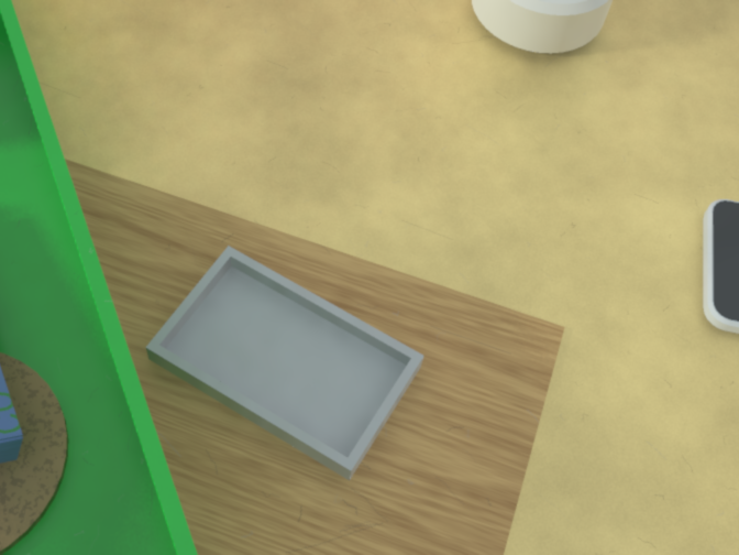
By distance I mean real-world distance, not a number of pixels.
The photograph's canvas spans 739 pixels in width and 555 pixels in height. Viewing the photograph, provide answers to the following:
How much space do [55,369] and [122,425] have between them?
39 millimetres

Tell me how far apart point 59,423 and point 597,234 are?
10.19 inches

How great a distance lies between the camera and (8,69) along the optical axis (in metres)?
0.484

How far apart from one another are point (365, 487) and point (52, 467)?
0.123 m

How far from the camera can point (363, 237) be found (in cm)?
45.7

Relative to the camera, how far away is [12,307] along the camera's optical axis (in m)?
0.417

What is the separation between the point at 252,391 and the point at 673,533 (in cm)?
18.0

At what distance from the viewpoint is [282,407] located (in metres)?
0.404

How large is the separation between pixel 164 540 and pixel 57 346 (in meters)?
0.096

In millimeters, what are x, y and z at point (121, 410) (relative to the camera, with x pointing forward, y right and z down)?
(398, -101, 54)

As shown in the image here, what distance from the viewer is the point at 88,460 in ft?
1.265

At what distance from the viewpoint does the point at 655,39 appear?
540mm

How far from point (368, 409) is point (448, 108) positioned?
17.5 cm

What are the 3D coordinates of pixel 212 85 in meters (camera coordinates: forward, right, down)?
(0.496, -0.080, -0.098)

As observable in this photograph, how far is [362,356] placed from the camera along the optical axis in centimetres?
42.0

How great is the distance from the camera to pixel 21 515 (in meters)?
0.368

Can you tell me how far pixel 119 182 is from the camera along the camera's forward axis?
0.459 m

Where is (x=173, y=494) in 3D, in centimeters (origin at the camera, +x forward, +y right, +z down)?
(30.9, -6.2, 6.9)
